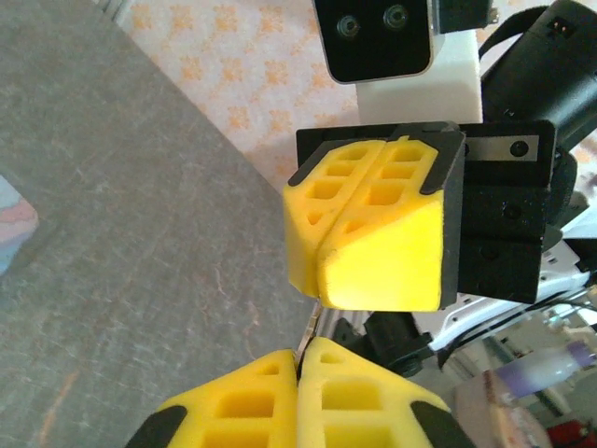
[request] Which is nearer to the camera, would you say: the spot at (127, 222) or the spot at (230, 164)?
[reply] The spot at (127, 222)
[request] Looking at this photo, what's the depth of the spot at (276, 407)? [cm] A rough figure will do.
[reply] 7 cm
[request] Quick one: the spot at (76, 26) or the spot at (545, 266), which is farther out from the camera?
[reply] The spot at (76, 26)
[request] Would the spot at (46, 97) be farther from the viewpoint than the spot at (92, 261)?
[reply] Yep
[request] How distant is the spot at (46, 97) from the spot at (92, 261)? [cm] A rough figure will do.
[reply] 25 cm
